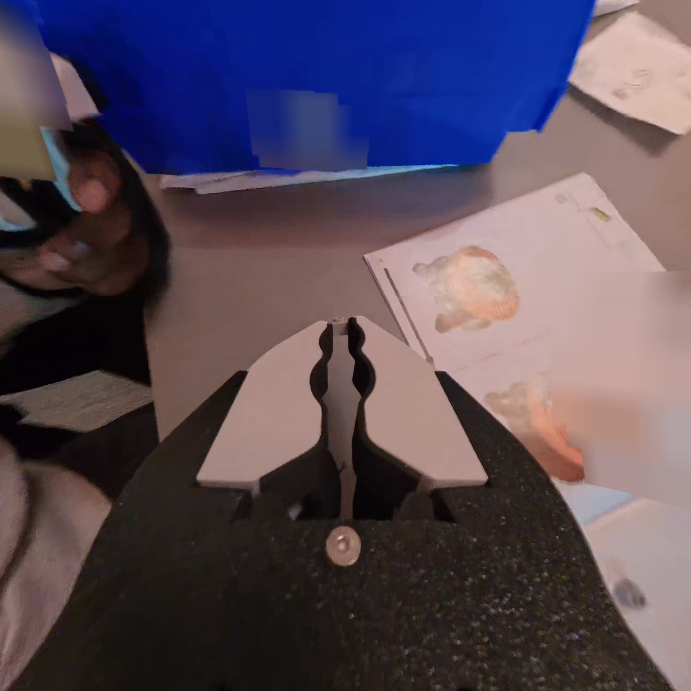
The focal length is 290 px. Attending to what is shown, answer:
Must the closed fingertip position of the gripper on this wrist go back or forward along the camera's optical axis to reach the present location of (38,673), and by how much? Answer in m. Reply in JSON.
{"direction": "back", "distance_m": 0.103}

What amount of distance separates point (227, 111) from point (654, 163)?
0.303m

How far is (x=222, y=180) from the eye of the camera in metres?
0.224

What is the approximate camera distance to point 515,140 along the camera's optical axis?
0.227 m

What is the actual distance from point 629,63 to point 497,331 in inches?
10.30

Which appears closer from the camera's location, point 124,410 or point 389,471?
point 389,471

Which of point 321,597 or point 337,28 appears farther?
point 337,28

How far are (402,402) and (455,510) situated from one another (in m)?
0.030

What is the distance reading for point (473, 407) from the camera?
3.20 inches

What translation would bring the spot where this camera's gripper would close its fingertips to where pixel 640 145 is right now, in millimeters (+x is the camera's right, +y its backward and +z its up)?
(226, -77, 142)

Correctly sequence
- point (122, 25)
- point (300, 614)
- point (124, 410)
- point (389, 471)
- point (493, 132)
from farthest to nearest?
point (124, 410), point (493, 132), point (122, 25), point (389, 471), point (300, 614)

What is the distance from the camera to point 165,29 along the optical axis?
0.451 feet

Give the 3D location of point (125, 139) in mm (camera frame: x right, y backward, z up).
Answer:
(-147, -194, 138)

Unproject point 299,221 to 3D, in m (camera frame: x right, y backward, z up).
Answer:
(-0.034, -0.216, 0.093)

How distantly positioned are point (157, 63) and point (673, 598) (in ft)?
1.221

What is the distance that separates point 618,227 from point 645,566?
0.669 feet

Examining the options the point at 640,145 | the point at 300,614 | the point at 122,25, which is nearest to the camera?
the point at 300,614

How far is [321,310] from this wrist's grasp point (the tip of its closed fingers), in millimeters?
55

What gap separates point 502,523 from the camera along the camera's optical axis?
0.056 m

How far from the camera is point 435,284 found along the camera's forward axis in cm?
19.5

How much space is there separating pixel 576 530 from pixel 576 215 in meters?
0.230

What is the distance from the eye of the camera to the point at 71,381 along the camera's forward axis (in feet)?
2.945

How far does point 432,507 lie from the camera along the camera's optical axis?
60 mm

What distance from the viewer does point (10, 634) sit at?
14.7 cm

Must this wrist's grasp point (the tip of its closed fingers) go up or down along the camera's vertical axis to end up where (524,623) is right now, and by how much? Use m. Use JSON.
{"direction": "down", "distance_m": 0.050}

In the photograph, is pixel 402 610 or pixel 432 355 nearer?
pixel 402 610

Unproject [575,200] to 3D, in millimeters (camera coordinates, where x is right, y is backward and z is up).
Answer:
(166, -209, 105)
